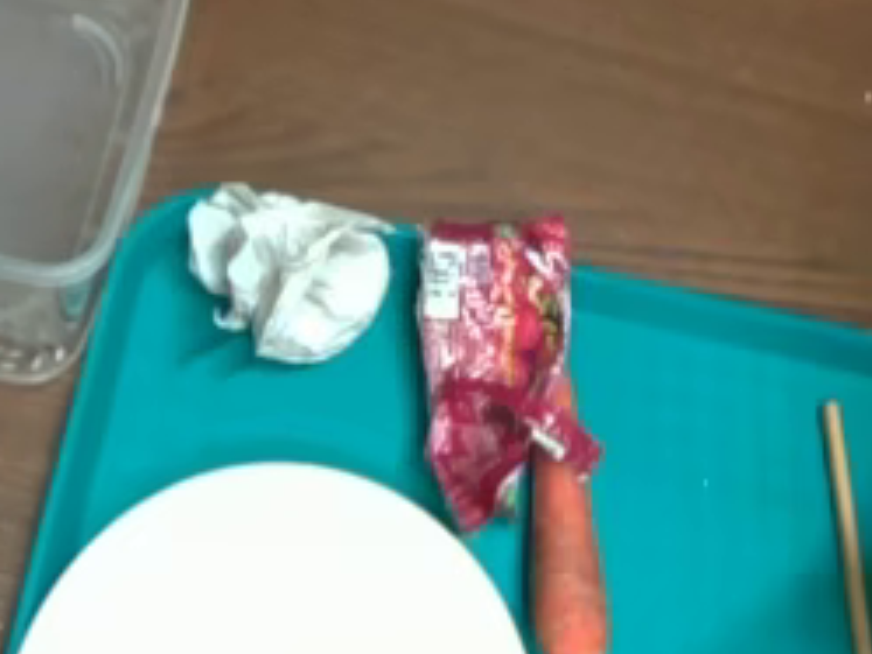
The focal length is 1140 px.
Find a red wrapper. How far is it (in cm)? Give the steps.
Position in the image: (492, 264)
Opposite edges: (498, 224), (516, 497)
Span in pixels = sqrt((516 - 498)^2 + (497 - 224)^2) = 274 px
True span ≈ 11.2 cm
Distance = focal length * true span / span in pixels = 1140 * 11.2 / 274 = 46.6 cm
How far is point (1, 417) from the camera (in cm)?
43.0
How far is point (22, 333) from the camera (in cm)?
41.4
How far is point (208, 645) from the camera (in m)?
0.41
